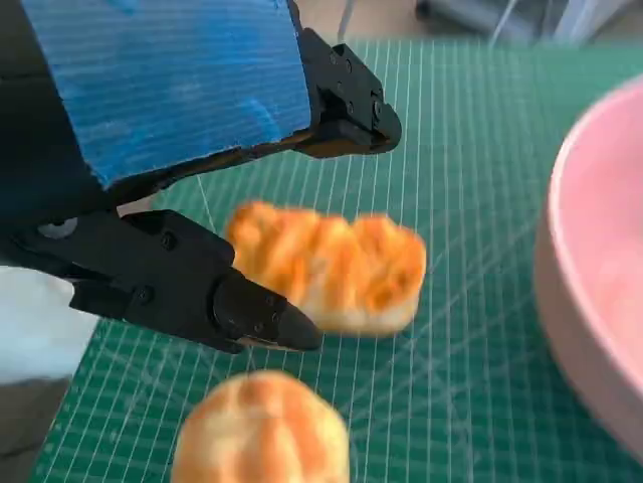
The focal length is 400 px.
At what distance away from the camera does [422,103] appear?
12.41 inches

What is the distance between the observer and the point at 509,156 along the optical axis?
28.0cm

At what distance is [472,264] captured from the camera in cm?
23.8

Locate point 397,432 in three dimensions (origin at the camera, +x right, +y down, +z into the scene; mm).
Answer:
(38, 93, 194)

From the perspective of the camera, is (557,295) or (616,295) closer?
(557,295)

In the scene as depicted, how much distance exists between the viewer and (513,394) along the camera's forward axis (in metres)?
0.20

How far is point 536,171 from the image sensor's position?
0.890ft

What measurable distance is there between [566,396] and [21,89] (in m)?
0.24

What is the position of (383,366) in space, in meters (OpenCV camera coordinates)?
(0.034, 0.066, 0.211)

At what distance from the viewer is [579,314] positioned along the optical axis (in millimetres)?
122

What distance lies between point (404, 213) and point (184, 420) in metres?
0.18

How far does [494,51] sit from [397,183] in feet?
0.57

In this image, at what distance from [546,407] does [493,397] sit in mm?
25

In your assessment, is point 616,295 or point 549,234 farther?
point 616,295

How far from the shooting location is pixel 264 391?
16.1 cm

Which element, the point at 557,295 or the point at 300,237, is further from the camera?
the point at 300,237

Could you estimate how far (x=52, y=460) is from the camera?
0.20m

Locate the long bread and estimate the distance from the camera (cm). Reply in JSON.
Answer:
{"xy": [332, 267], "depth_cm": 18.5}
